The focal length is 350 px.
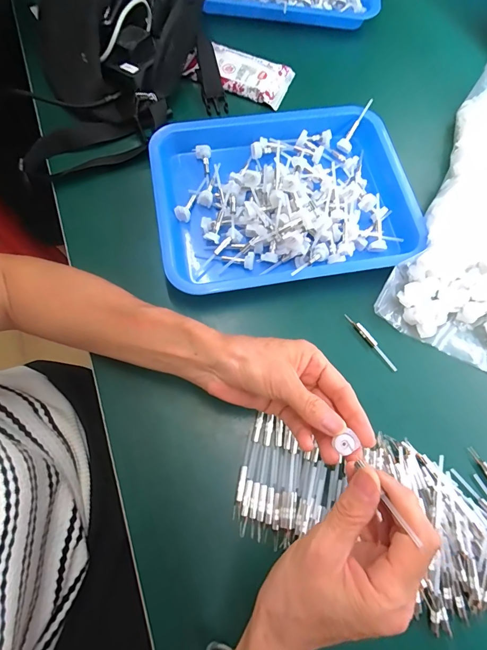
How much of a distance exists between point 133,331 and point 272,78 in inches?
16.02

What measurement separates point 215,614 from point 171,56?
1.891 ft

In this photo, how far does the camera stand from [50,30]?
18.10 inches

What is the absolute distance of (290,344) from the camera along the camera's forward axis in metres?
0.286

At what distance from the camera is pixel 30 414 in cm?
40.1

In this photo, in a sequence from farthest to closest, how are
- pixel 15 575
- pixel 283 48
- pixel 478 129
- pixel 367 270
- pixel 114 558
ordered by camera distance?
pixel 283 48 > pixel 478 129 > pixel 114 558 > pixel 367 270 > pixel 15 575

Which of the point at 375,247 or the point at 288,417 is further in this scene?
the point at 375,247

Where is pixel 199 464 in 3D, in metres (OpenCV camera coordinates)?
(-0.040, 0.124, 0.317)

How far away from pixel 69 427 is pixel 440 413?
40.8 centimetres

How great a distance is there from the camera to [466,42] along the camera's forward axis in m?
0.568

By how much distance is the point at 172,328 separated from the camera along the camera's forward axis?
0.288 meters

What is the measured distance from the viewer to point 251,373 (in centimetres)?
26.1

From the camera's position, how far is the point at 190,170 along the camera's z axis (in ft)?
1.401

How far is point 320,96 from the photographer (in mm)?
516

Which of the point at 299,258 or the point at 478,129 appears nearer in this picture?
the point at 299,258

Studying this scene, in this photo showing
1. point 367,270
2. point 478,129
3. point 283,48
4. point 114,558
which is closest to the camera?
point 367,270

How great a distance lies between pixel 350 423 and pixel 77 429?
330mm

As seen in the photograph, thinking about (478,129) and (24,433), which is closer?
(24,433)

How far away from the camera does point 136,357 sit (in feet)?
1.011

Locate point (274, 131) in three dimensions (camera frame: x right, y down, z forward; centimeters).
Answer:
(3.9, -23.9, 44.1)

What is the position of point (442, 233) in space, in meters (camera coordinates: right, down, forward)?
(0.212, -0.097, 0.379)

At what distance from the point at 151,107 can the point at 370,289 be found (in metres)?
0.338

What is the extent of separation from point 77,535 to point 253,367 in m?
0.275
